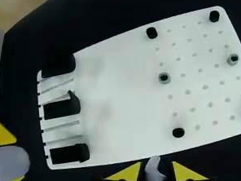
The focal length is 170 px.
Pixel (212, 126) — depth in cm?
The distance between the lens and pixel (212, 126) is 15.7 cm.
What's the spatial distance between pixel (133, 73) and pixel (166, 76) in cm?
The distance of pixel (133, 73) from pixel (166, 76) is about 4.1 cm.
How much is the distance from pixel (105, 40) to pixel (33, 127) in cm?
Pixel (33, 127) lies at a distance from pixel (105, 40) of about 18.6 cm.
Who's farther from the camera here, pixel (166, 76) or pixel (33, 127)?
When pixel (166, 76) and pixel (33, 127) are compared by camera distance, the farther is pixel (33, 127).
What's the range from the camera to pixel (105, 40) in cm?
Relative to the camera, pixel (105, 40) sits at a depth of 22.9 cm.
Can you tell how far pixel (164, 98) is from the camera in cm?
From where the picture was taken, pixel (164, 98) is about 18.2 cm away.
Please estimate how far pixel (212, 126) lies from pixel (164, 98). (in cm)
A string stretched from pixel (212, 126) to pixel (164, 98) would measure 5.9 cm.
